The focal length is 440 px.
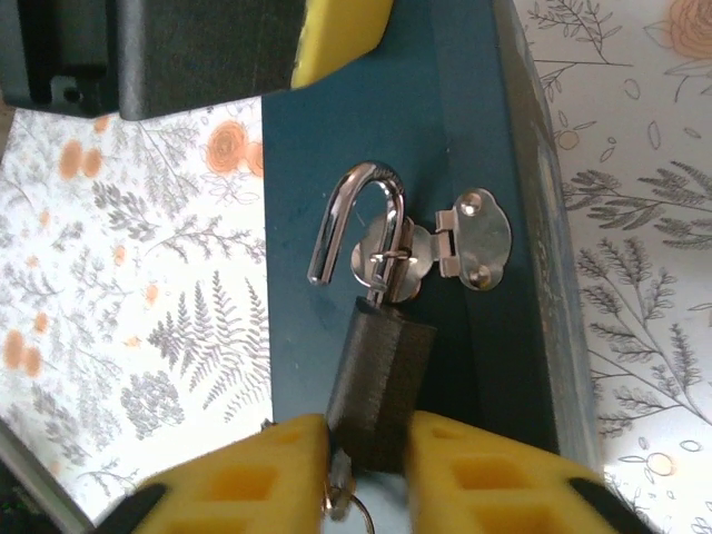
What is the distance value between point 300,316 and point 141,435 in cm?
28.7

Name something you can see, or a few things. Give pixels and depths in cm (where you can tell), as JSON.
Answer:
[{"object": "hasp plate", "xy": [478, 238], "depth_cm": 9.8}, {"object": "padlock", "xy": [378, 373], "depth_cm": 8.5}, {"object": "dark blue box", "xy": [324, 134], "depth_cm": 12.2}, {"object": "small metal ring", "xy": [339, 504]}]

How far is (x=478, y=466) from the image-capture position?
0.234 ft

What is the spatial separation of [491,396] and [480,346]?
1.1 cm

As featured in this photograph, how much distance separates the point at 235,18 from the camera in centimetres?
8.1

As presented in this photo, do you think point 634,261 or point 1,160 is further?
point 1,160

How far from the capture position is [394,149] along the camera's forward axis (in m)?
0.11

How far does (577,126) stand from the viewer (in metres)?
0.21

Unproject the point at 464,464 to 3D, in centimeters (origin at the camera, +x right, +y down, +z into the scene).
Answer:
(1.7, 3.2, 7.1)

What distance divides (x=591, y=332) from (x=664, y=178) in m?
0.07

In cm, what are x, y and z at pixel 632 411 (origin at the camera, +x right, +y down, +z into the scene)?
(11.8, 6.2, 18.5)

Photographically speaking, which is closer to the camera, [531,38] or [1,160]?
[531,38]

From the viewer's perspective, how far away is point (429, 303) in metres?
0.10

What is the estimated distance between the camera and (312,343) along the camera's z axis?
117 mm

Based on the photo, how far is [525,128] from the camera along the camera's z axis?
0.11 metres

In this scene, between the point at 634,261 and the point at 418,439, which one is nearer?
the point at 418,439

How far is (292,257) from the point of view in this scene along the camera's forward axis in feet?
0.40

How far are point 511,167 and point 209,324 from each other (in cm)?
26.5
